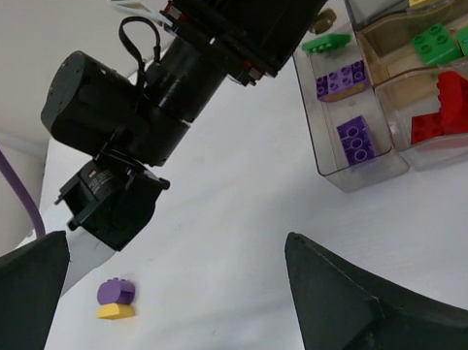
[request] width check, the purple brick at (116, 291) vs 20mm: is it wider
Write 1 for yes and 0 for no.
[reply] 1
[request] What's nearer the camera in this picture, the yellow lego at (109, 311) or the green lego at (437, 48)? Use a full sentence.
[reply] Looking at the yellow lego at (109, 311) and the green lego at (437, 48), what sits nearer the lens is the green lego.
